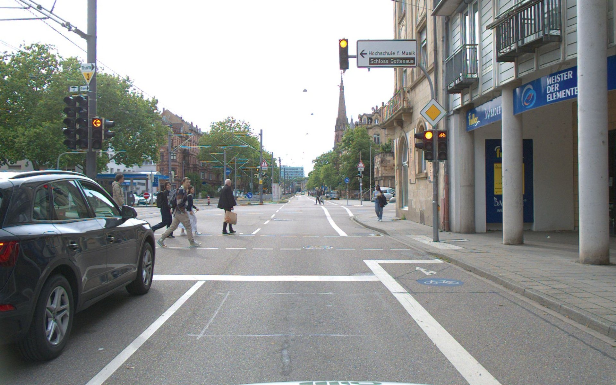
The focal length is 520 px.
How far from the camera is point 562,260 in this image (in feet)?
33.1

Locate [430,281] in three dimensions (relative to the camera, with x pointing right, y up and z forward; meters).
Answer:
(1.91, -1.42, 8.43)

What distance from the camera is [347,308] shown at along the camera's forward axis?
21.5ft

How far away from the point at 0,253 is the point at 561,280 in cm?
738

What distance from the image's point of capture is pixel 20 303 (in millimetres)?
3991

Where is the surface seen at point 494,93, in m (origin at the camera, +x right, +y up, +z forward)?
(5.43, 2.72, 15.47)

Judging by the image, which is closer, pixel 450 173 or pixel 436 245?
pixel 436 245

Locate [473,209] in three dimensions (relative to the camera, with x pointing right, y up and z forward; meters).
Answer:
(5.25, -0.63, 17.00)

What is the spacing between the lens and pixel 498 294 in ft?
24.2

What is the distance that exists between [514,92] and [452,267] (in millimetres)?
5656

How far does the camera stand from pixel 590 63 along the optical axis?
964cm

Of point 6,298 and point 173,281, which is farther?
point 173,281

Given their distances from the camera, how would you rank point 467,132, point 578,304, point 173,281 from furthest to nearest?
1. point 467,132
2. point 173,281
3. point 578,304

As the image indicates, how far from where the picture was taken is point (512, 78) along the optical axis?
12788mm

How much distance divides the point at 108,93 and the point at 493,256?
2768 inches

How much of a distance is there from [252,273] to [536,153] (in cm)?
1198

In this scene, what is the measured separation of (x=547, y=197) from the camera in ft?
56.4

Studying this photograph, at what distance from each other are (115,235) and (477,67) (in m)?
11.8

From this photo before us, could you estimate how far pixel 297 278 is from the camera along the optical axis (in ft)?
28.5

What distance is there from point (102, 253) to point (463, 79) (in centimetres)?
1343

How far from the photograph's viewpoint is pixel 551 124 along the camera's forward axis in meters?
17.2

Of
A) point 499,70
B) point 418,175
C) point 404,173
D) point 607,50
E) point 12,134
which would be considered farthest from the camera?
point 12,134

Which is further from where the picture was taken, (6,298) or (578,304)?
(578,304)
